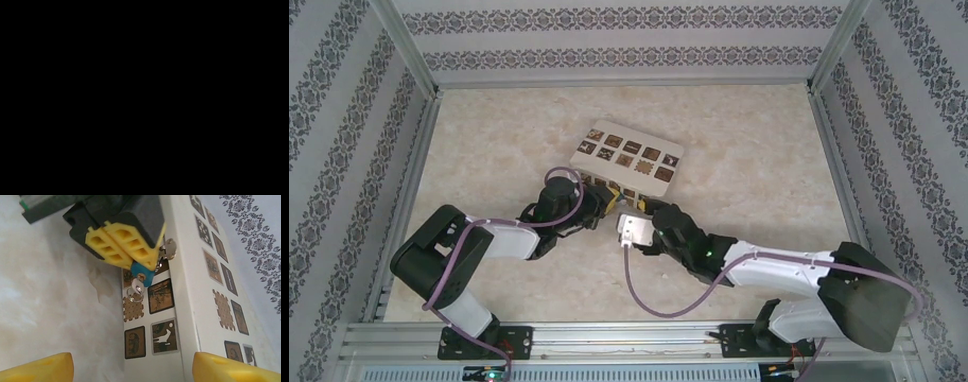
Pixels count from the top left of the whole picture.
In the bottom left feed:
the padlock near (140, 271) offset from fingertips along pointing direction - 3.3 in.
